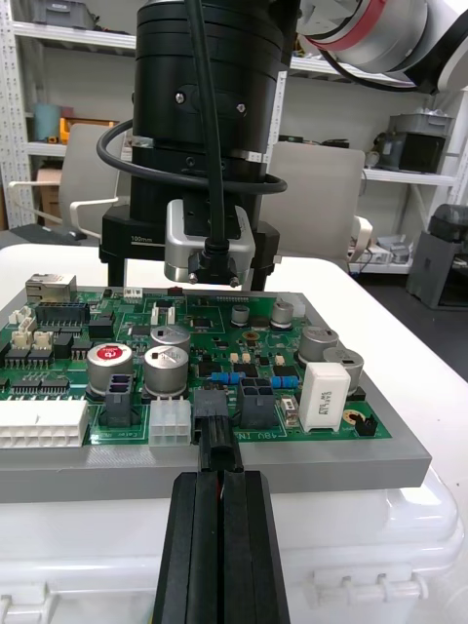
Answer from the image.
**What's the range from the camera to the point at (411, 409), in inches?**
16 inches

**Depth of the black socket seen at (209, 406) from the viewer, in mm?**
140 millimetres

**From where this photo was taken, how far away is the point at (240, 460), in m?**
0.11 metres

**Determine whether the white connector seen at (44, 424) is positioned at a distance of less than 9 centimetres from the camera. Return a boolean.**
False

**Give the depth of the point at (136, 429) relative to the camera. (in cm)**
14 centimetres

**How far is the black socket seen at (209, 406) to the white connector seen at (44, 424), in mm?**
56 millimetres

